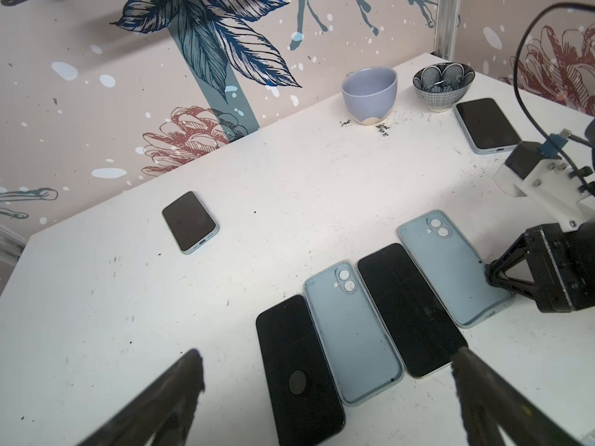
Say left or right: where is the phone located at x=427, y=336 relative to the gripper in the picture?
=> right
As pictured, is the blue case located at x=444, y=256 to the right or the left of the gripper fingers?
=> right
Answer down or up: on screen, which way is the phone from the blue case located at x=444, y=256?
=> down
